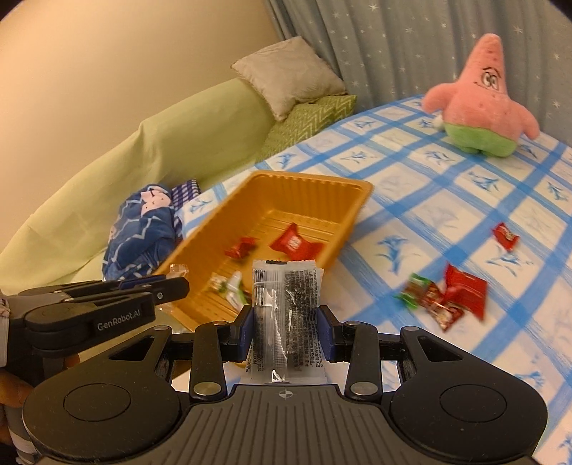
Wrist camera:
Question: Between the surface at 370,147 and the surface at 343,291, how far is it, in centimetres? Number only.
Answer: 35.6

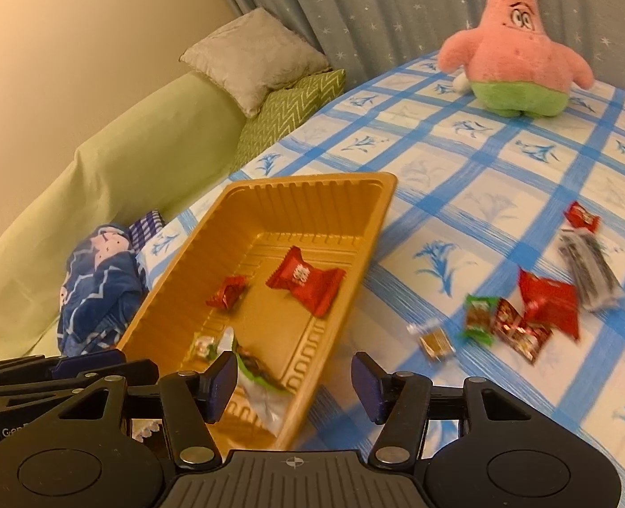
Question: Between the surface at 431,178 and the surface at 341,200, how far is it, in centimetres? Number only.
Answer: 12.8

